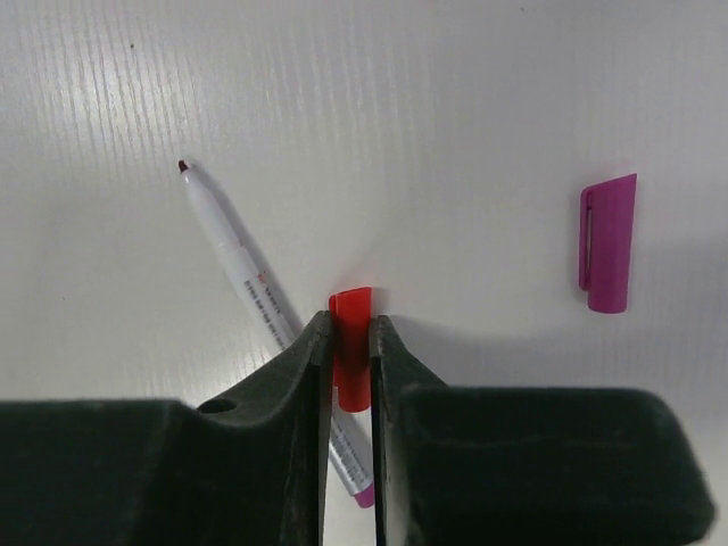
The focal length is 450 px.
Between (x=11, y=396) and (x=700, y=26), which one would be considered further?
(x=11, y=396)

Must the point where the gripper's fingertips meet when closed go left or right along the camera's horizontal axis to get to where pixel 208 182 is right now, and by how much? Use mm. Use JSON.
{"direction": "left", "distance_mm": 51}

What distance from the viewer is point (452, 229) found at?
14.4 cm

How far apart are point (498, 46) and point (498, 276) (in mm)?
70

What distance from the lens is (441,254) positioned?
0.14 m

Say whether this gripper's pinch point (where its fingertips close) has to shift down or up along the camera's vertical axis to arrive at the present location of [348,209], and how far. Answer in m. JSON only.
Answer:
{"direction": "up", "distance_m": 0.036}

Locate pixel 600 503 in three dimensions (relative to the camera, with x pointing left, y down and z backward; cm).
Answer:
(-1.5, 1.6, -3.0)

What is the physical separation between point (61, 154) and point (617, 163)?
0.18 metres

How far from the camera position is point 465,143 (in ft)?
0.46

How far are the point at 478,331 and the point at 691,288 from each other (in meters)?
0.07

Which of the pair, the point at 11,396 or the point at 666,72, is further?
the point at 11,396

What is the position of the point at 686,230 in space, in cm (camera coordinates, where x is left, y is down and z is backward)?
(-9.8, -1.2, -13.9)

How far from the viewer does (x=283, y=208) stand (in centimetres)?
14.6

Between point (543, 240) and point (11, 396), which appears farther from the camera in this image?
point (11, 396)

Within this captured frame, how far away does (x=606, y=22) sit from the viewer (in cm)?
12.9

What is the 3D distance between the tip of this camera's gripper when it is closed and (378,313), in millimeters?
5

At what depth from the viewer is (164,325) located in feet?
0.51

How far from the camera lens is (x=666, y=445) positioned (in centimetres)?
3.3

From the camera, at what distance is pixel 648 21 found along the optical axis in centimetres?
12.9

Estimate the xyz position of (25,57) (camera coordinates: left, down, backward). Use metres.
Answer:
(0.112, -0.068, -0.143)

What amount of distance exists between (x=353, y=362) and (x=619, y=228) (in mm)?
90

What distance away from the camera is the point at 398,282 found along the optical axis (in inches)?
5.83

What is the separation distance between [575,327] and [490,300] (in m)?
0.03

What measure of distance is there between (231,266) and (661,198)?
0.14 m

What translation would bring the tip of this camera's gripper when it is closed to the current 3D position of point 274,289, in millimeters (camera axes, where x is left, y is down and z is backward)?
(30, -10, -2)
